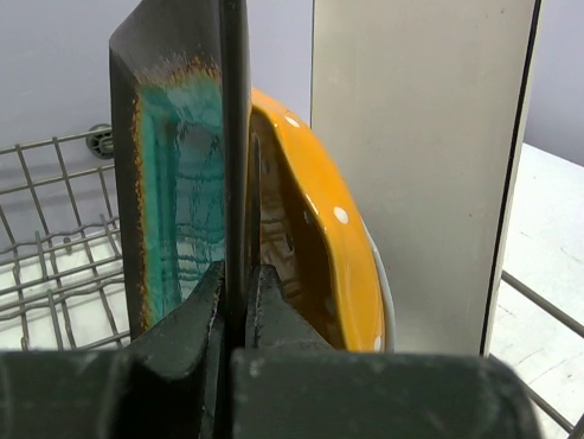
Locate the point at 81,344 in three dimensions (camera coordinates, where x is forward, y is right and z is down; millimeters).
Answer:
(315, -148, 88)

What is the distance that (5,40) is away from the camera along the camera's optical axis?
0.329m

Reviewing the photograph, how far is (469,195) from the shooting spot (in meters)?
0.219

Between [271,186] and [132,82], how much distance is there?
0.077 meters

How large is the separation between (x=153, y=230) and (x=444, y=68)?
0.510 feet

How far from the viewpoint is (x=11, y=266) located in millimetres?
379

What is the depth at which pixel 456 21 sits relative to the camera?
0.213 m

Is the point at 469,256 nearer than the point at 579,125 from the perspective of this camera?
Yes

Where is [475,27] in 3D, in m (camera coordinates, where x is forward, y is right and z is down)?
(0.204, 0.079, -0.082)

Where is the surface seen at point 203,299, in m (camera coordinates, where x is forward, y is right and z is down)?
(0.107, -0.021, 0.019)

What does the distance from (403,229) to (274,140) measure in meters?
0.119

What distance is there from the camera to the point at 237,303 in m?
0.108

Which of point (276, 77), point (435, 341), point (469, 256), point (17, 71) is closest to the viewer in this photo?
point (469, 256)

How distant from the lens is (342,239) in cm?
15.7

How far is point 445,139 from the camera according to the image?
8.95 inches

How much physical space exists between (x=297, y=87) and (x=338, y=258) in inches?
14.72

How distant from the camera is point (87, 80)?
374 millimetres

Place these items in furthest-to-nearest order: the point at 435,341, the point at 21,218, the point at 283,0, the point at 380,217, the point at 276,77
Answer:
1. the point at 276,77
2. the point at 283,0
3. the point at 21,218
4. the point at 380,217
5. the point at 435,341

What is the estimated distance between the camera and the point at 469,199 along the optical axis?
0.220 meters

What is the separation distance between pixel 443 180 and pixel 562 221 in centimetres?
28.9

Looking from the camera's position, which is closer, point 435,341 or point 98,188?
point 435,341

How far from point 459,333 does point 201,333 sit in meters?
0.186

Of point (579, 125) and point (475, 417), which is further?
point (579, 125)
